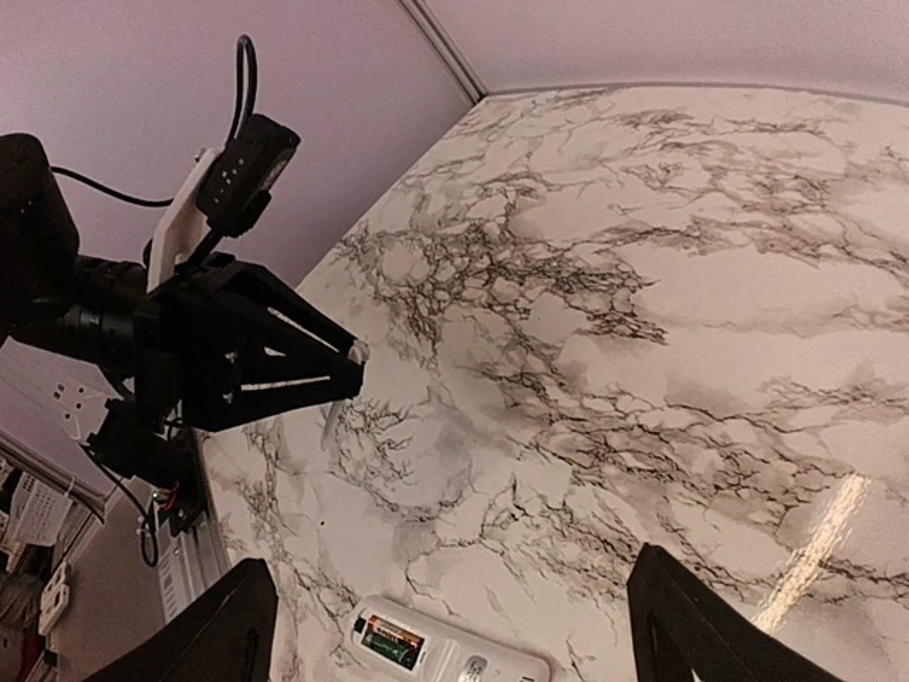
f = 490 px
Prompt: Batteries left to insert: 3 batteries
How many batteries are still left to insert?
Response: 3 batteries

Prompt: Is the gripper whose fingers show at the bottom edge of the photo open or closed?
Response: Wide open

Prompt: Must the jaws be moved left so they line up with the dark rectangle located at (391, 641)? (Y/N)
Response: Y.

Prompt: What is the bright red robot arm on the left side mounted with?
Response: The robot arm on the left is black, not red, and it has a small black camera-like device with a cable mounted on it.

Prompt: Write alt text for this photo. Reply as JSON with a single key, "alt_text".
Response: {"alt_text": "A black robot arm reaches in from the left over a marble-patterned surface, with a white device holding a battery near the bottom edge."}

Prompt: find the forward offset of the dark rectangle located at (391, 641) from the fingertips along the gripper's axis
Answer in millimetres. Just the number.
Response: 87

Prompt: How far above or below the gripper's pointing line is the dark rectangle located at (391, 641) in the wrist camera image in millimetres?
Response: down 191

